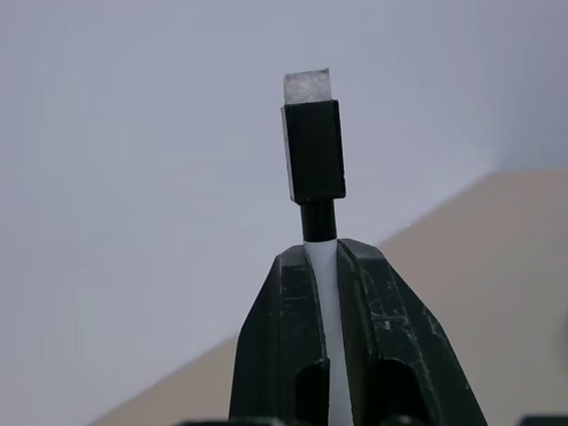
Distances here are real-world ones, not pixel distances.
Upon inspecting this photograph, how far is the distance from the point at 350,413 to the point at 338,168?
2.23 inches

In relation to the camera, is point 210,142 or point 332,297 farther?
point 210,142

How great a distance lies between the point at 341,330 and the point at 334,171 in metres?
0.04

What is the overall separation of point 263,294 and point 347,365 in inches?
1.06

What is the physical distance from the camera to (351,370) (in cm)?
7.9

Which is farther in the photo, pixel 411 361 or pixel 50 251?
pixel 50 251

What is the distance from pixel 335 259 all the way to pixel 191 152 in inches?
17.62

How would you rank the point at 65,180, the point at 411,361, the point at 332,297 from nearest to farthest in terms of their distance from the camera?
1. the point at 411,361
2. the point at 332,297
3. the point at 65,180

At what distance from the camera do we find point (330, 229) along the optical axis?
0.316 feet

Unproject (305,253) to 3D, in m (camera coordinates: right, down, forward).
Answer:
(0.005, 0.009, 0.093)

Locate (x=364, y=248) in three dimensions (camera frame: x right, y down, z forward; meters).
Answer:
(0.019, 0.008, 0.093)

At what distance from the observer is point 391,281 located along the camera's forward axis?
75 millimetres

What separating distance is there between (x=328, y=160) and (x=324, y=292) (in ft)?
0.10

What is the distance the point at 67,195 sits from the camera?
1.484ft

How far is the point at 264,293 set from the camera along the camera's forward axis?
76mm

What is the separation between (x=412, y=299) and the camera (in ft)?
0.23

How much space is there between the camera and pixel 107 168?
0.47 metres

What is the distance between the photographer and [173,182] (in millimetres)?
509

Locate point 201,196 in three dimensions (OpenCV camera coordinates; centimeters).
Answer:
(-10.9, -2.1, 52.9)

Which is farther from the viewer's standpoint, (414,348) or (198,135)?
(198,135)

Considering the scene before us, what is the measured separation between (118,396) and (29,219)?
0.838 ft

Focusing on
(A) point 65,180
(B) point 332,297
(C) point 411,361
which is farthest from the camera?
(A) point 65,180

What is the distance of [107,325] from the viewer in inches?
19.57
